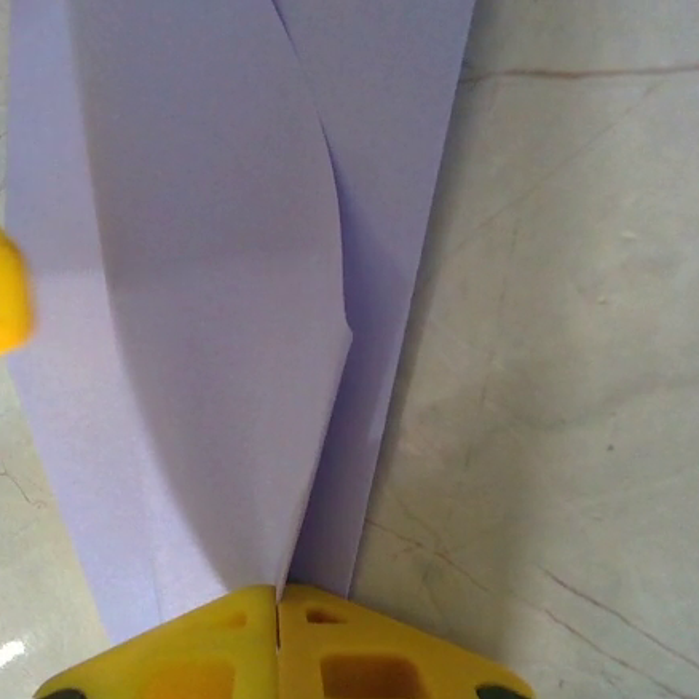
Q1. Based on the hand-eye camera, up or down to aim at the paper plane at (214,240)?
A1. up

Q2. How much left-right adjustment before the fingers are lined up with the paper plane at (214,240)? No need to be exact.
A2. left: 9mm

